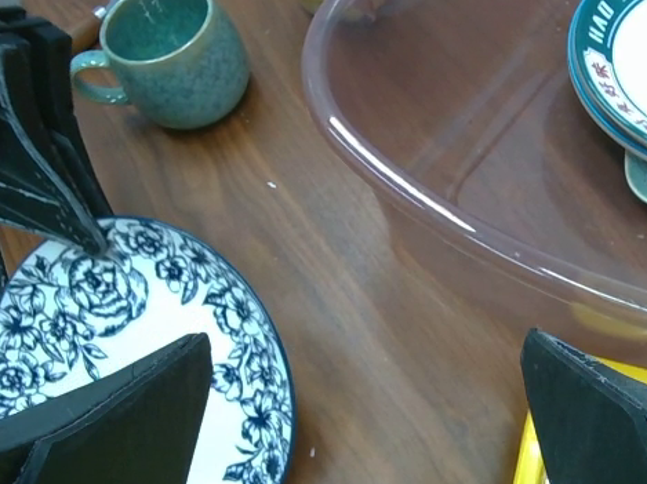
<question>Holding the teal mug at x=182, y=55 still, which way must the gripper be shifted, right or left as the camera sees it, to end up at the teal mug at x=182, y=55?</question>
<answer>left</answer>
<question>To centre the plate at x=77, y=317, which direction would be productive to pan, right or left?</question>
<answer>left</answer>
